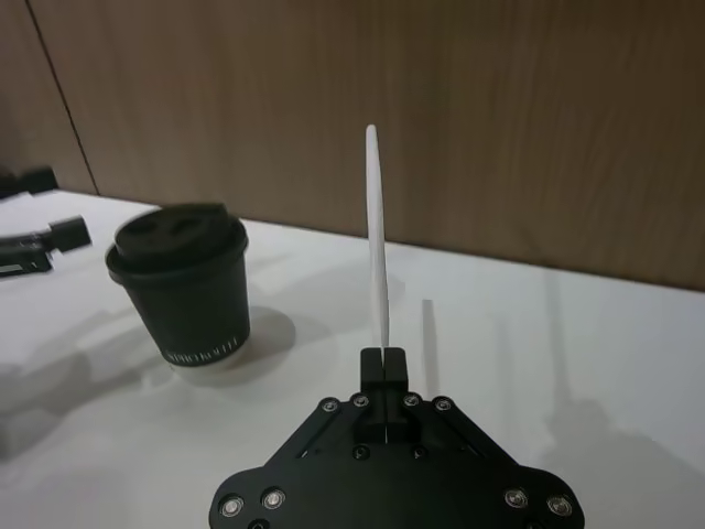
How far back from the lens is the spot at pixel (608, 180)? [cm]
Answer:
35.2 centimetres
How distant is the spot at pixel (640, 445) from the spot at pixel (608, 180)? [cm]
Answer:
21.6 centimetres
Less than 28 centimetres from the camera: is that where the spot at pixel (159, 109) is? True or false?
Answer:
False
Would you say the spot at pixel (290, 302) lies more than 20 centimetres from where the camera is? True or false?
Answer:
True
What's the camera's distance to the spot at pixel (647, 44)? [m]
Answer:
0.293 metres
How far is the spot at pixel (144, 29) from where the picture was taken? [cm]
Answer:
44.1 centimetres
